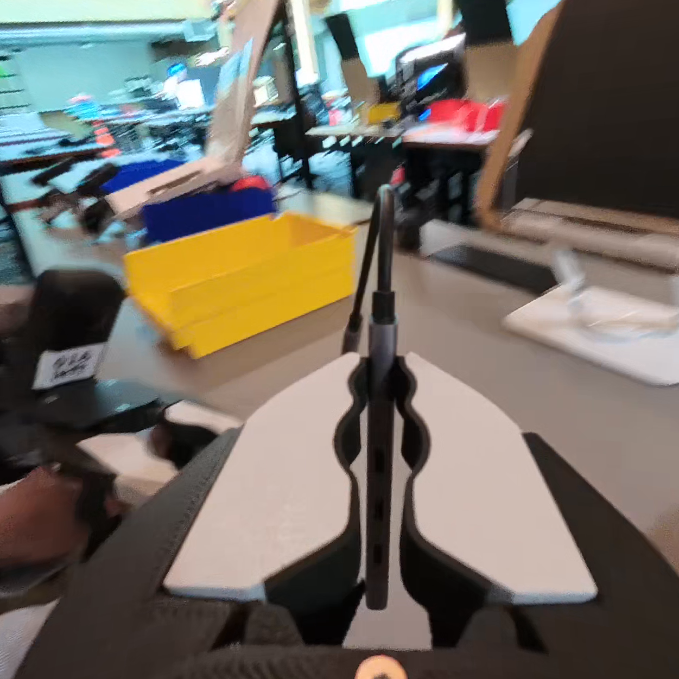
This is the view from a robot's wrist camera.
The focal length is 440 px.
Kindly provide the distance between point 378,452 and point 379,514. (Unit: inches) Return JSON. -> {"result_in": 0.9}
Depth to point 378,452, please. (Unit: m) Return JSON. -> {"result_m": 0.133}
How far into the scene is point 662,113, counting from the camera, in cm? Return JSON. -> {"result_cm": 38.3}
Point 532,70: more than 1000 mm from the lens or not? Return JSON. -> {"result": false}
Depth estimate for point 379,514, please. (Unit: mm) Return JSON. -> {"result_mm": 138}
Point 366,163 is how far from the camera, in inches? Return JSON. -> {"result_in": 128.1}
